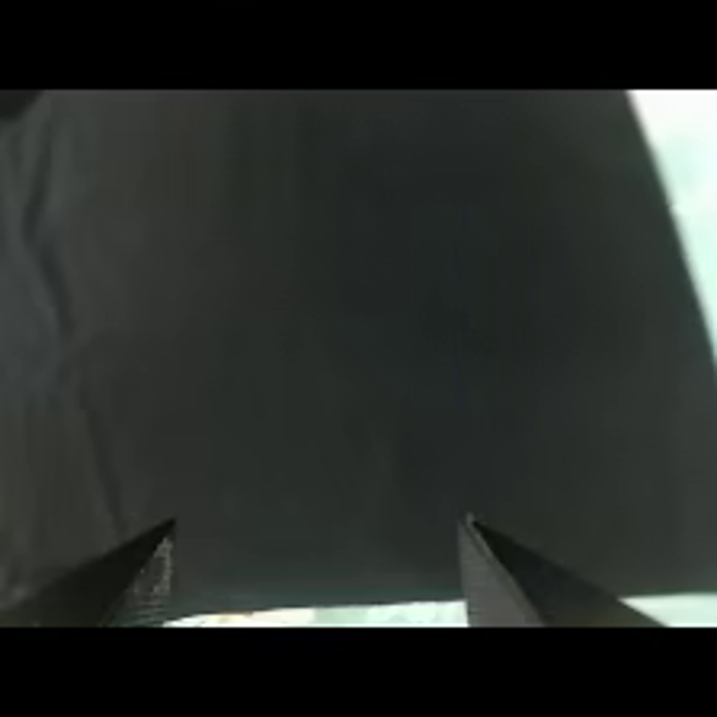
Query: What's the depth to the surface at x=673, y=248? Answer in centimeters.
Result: Measured from the camera, the surface at x=673, y=248 is 22.3 cm away.
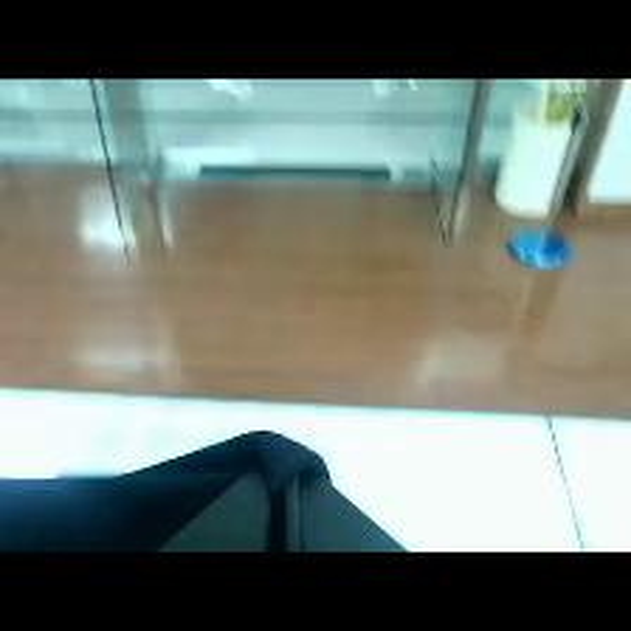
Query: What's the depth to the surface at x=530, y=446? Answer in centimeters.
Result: Measured from the camera, the surface at x=530, y=446 is 88.3 cm away.
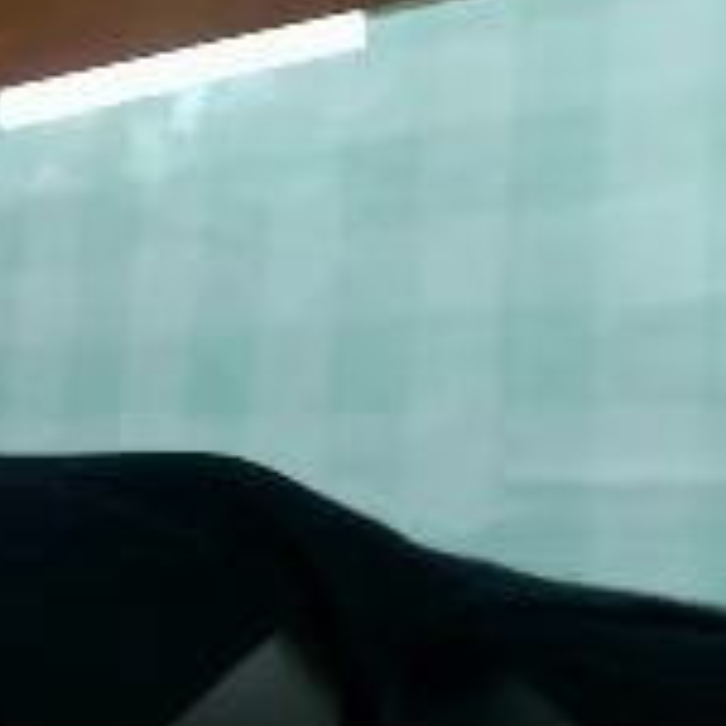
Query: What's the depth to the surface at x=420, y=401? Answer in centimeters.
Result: Measured from the camera, the surface at x=420, y=401 is 46.4 cm away.
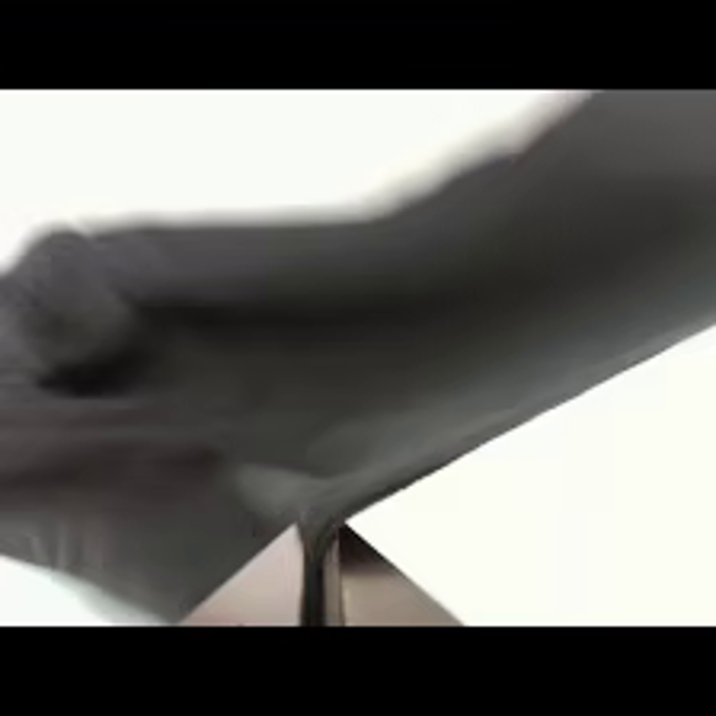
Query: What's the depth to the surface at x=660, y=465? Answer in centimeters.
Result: Measured from the camera, the surface at x=660, y=465 is 37.7 cm away.
